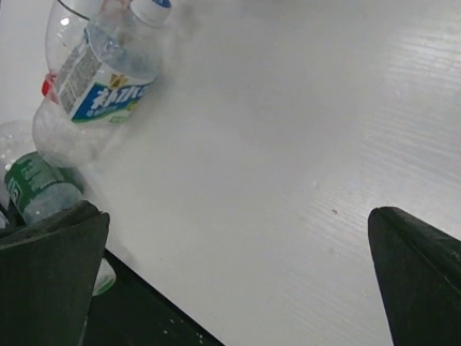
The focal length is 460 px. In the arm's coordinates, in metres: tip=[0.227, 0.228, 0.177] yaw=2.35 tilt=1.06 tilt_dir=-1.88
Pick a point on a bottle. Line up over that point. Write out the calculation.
Bottle: at (106, 75)
Spot straight below the gripper: (416, 188)
Offset right in the picture: about -0.237 m
Offset up in the picture: about 0.087 m
Picture right, in the arm's axes = (cos(yaw), sin(yaw)) = (cos(2.35), sin(2.35)) = (-0.703, 0.711)
Picture up, in the arm's axes = (-sin(yaw), cos(yaw)) = (-0.711, -0.703)
Move = offset right * picture right + offset up * picture up = -0.237 * (-0.703, 0.711) + 0.087 * (-0.711, -0.703) = (0.105, -0.230) m
New position = tip + move = (0.227, 0.228) + (0.105, -0.230) = (0.332, -0.002) m
Distance to move = sqrt(0.105^2 + (-0.230)^2) = 0.253 m
Lined up before moving (within 0.02 m)? 0.253 >= 0.02, so no
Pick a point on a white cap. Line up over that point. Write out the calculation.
White cap: at (151, 5)
Spot straight below the gripper: (416, 188)
Offset right in the picture: about -0.196 m
Offset up in the picture: about 0.140 m
Picture right, in the arm's axes = (cos(yaw), sin(yaw)) = (cos(2.35), sin(2.35)) = (-0.703, 0.711)
Picture up, in the arm's axes = (-sin(yaw), cos(yaw)) = (-0.711, -0.703)
Move = offset right * picture right + offset up * picture up = -0.196 * (-0.703, 0.711) + 0.140 * (-0.711, -0.703) = (0.038, -0.238) m
New position = tip + move = (0.227, 0.228) + (0.038, -0.238) = (0.265, -0.010) m
Distance to move = sqrt(0.038^2 + (-0.238)^2) = 0.241 m
Lined up before moving (within 0.02 m)? 0.241 >= 0.02, so no
